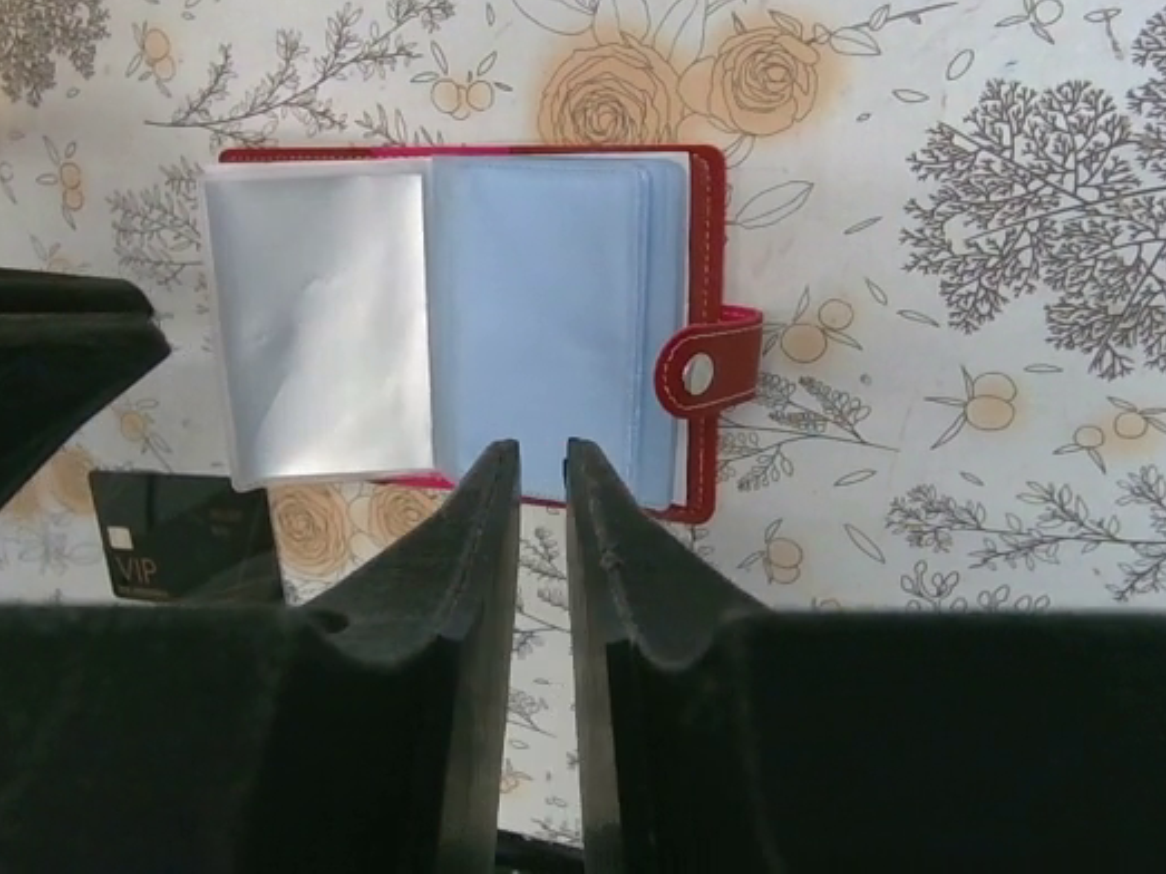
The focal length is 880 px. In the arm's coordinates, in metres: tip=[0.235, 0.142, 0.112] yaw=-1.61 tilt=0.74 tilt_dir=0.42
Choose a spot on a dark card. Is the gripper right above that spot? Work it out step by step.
Dark card: pixel (183, 538)
Going straight down, the gripper lands at: (672, 354)
Offset right in the image ~ -0.184 m
Offset up in the image ~ -0.088 m
Image right, in the arm's axes = (cos(yaw), sin(yaw)) = (cos(-1.61), sin(-1.61)) = (-0.039, -0.999)
Image up, in the arm's axes = (-sin(yaw), cos(yaw)) = (0.999, -0.039)
Move = offset right * image right + offset up * image up = -0.184 * (-0.039, -0.999) + (-0.088) * (0.999, -0.039) = (-0.081, 0.187) m
Target = tip + move = (0.235, 0.142) + (-0.081, 0.187) = (0.154, 0.329) m
Length of the move = sqrt((-0.081)**2 + 0.187**2) = 0.204 m
Lined up (within 0.02 m)? 0.204 >= 0.02, so no
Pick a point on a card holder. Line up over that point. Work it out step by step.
Card holder: pixel (560, 311)
Going straight down, the gripper lands at: (672, 354)
Offset right in the image ~ -0.030 m
Offset up in the image ~ 0.010 m
Image right, in the arm's axes = (cos(yaw), sin(yaw)) = (cos(-1.61), sin(-1.61)) = (-0.039, -0.999)
Image up, in the arm's axes = (-sin(yaw), cos(yaw)) = (0.999, -0.039)
Move = offset right * image right + offset up * image up = -0.030 * (-0.039, -0.999) + 0.010 * (0.999, -0.039) = (0.011, 0.030) m
Target = tip + move = (0.235, 0.142) + (0.011, 0.030) = (0.246, 0.172) m
Length of the move = sqrt(0.011**2 + 0.030**2) = 0.032 m
Already lined up (within 0.02 m)? 0.032 >= 0.02, so no
